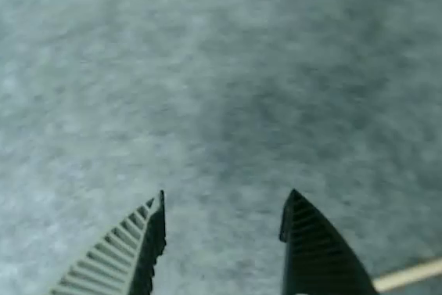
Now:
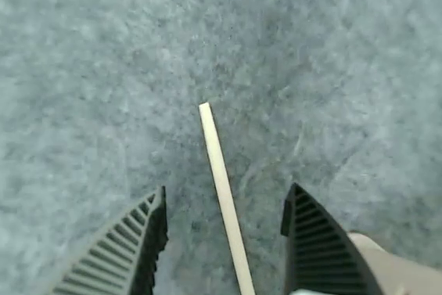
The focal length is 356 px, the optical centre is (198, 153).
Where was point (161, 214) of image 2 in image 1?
on the gripper
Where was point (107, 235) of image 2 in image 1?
on the gripper
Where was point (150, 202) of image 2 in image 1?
on the gripper
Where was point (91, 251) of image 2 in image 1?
on the gripper
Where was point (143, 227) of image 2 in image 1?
on the gripper
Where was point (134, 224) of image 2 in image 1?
on the gripper
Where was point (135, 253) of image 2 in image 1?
on the gripper
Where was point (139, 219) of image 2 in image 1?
on the gripper
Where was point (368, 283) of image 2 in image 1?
on the gripper
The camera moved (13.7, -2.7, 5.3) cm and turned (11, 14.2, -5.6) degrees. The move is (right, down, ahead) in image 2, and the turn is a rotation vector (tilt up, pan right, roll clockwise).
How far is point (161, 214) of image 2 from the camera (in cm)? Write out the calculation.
Same point in image 1: it moves with the camera, so can't triangulate
Depth ≈ 12.1 cm
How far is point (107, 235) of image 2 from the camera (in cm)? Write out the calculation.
Same point in image 1: it moves with the camera, so can't triangulate
Depth ≈ 10.3 cm
